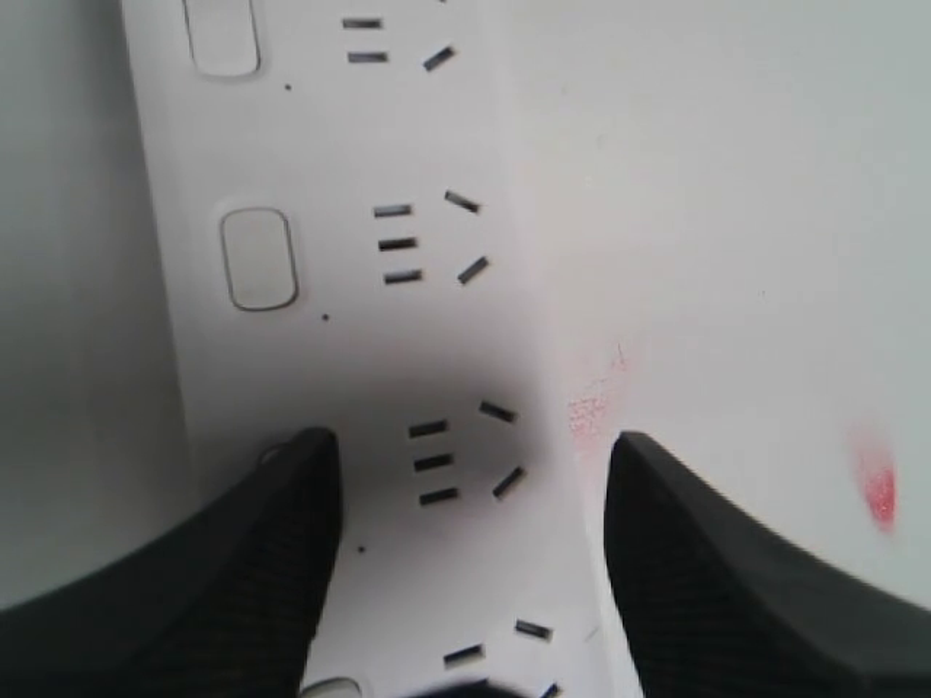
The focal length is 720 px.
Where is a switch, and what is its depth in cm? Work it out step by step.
Pixel: (259, 258)
Edges: (253, 208), (265, 309)
Span in pixels = sqrt((265 - 253)^2 + (309 - 208)^2) = 102 px
Real span ≈ 1.7 cm
Depth = focal length * real span / span in pixels = 720 * 1.7 / 102 = 12.0 cm
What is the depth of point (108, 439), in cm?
13.9
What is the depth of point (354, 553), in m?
0.13
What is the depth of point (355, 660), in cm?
12.8
